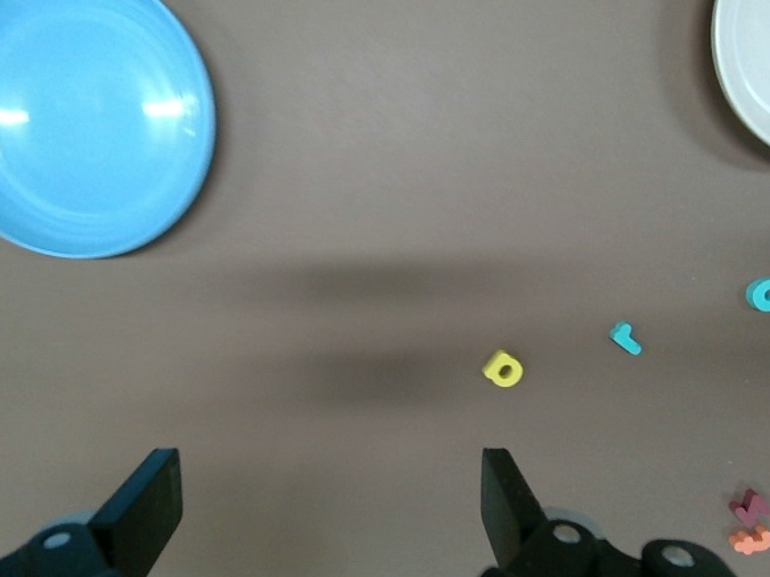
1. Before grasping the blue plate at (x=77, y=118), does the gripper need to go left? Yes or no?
yes
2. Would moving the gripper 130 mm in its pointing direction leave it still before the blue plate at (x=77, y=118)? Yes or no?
yes
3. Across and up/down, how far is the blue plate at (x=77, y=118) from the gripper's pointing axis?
left 196 mm, then up 150 mm
